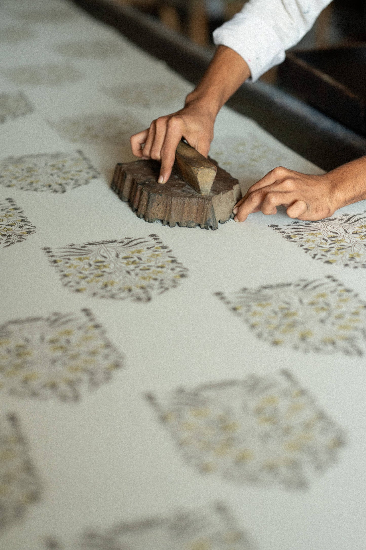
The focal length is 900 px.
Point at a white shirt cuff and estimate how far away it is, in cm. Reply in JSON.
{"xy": [251, 42], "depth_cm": 138.0}
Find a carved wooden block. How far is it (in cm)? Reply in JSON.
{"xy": [174, 196], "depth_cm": 114.0}
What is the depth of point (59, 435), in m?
0.849
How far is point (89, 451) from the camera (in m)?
0.837
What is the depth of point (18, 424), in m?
0.859
